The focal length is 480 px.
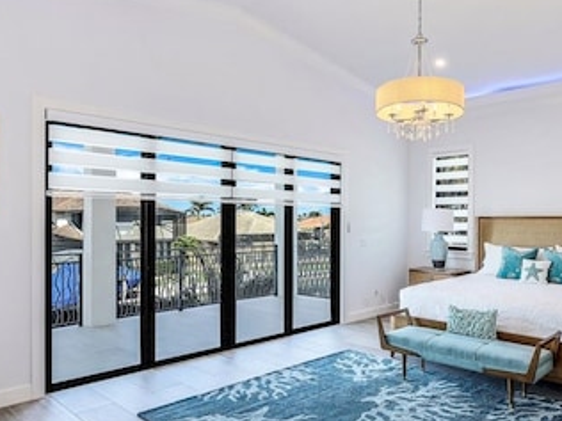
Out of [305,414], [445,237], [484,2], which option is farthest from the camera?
[445,237]

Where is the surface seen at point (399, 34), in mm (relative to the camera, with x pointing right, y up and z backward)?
(1275, 1849, -5005)

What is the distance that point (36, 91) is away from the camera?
4.10 metres

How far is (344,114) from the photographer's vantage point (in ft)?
20.7

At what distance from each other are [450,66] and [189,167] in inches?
126

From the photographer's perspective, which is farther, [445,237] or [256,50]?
[445,237]

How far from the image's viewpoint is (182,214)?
493 cm

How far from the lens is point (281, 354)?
494 cm

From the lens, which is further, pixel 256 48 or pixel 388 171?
pixel 388 171

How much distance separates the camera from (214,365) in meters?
4.68

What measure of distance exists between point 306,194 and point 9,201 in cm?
297

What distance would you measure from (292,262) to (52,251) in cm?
254

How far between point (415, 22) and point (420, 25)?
0.27 metres

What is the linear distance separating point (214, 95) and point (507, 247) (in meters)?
3.73

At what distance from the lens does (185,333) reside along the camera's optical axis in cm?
532

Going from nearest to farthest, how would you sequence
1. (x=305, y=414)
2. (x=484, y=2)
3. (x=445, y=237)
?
(x=305, y=414)
(x=484, y=2)
(x=445, y=237)

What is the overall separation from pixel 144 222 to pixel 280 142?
1769 mm

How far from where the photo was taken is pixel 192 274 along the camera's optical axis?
5200 millimetres

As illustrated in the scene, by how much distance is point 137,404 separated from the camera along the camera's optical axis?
3.80 metres

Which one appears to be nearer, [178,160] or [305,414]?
[305,414]

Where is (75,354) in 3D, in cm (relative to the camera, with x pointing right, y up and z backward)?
(-180, -131, -462)

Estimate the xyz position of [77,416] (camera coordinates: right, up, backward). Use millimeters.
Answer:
(-1407, -1472, -3624)

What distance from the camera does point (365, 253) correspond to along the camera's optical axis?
257 inches
